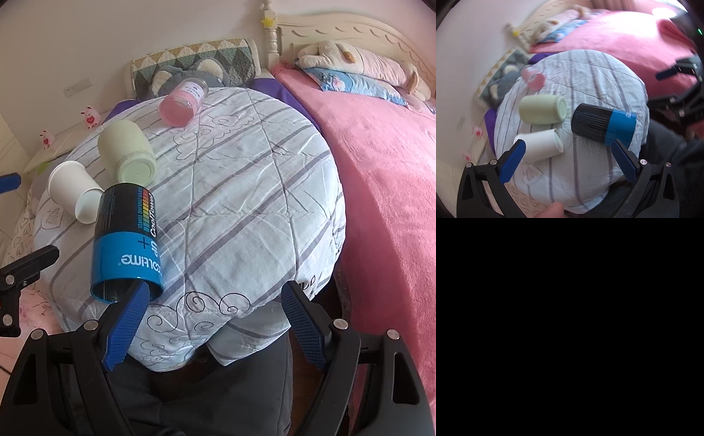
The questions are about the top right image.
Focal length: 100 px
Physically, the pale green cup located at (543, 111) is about 121 mm in length.
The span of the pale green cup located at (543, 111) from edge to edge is 74 mm.
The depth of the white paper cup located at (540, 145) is 187 mm.
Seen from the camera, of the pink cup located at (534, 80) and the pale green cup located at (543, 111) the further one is the pink cup.
